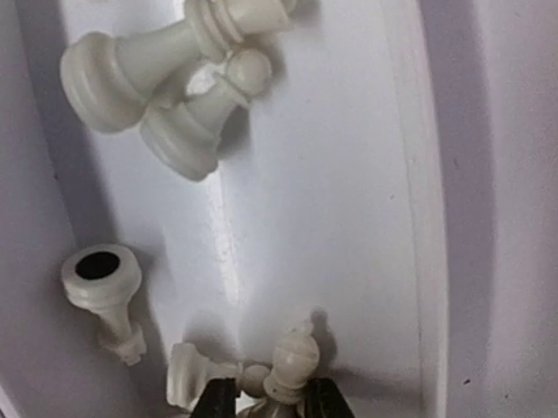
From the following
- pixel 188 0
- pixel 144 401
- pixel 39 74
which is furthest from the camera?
pixel 144 401

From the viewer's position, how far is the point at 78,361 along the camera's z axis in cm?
9.2

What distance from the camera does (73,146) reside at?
8.9 cm

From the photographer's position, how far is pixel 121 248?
9.3 centimetres

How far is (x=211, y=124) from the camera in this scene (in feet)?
0.242

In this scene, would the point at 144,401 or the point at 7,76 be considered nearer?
the point at 7,76

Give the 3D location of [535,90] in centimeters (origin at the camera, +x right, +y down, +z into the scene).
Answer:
(4.7, -2.1, 7.0)

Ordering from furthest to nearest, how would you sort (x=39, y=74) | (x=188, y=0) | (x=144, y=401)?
(x=144, y=401)
(x=39, y=74)
(x=188, y=0)

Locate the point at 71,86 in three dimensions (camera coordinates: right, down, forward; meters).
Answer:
(-0.034, -0.020, 0.065)

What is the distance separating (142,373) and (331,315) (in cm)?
5.4

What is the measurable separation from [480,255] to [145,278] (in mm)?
73

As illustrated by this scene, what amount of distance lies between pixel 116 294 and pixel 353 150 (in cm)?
5.6

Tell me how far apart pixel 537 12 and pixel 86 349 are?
0.119 meters

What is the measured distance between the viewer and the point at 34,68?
84 millimetres

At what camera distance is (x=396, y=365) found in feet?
0.314

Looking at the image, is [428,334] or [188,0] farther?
[428,334]

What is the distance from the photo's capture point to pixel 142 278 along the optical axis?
99mm

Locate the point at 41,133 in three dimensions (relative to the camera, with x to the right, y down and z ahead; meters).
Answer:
(-0.053, -0.016, 0.088)

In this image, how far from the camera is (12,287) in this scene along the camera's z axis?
7.6cm

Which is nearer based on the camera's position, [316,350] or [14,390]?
[14,390]

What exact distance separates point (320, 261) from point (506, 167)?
0.135 ft

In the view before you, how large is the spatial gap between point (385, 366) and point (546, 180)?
54 mm

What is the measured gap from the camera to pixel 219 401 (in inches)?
3.33
